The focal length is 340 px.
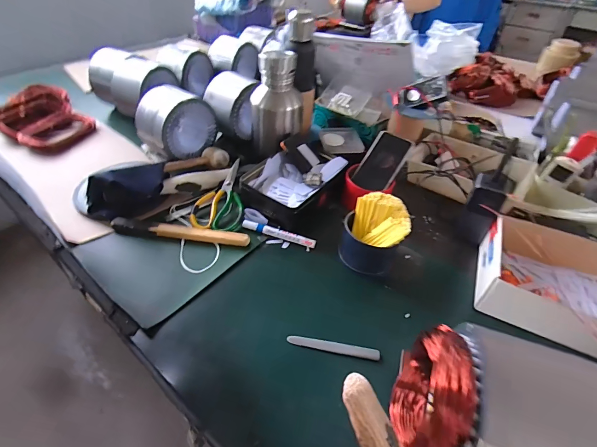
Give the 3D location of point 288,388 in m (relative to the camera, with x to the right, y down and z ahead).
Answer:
(-0.013, 0.200, 0.409)

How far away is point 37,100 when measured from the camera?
923 mm

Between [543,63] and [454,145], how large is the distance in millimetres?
849

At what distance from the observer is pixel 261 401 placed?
401 millimetres

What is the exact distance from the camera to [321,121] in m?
0.948

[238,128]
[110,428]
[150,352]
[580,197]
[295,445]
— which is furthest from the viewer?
[110,428]

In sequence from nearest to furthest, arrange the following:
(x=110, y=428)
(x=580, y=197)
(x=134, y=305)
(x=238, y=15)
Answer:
(x=134, y=305) → (x=580, y=197) → (x=110, y=428) → (x=238, y=15)

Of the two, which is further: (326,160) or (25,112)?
(25,112)

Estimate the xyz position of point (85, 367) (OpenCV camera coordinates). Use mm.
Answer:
(-728, 493, 1130)

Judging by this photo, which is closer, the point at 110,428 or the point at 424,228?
the point at 424,228

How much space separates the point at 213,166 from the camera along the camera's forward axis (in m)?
0.760

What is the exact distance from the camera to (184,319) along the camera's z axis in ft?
1.637

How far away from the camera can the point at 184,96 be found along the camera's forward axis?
734mm

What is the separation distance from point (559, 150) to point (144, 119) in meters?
0.913

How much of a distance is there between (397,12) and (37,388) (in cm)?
184.0

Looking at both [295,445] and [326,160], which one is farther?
[326,160]

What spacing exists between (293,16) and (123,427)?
1.326 metres

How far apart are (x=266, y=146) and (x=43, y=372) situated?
1078 mm

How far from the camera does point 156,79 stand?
33.95 inches

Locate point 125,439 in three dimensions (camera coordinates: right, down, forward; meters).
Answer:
(-0.566, 0.707, 1.090)

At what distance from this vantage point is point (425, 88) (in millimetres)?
781

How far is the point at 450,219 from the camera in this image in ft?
2.429

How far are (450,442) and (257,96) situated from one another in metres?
0.700
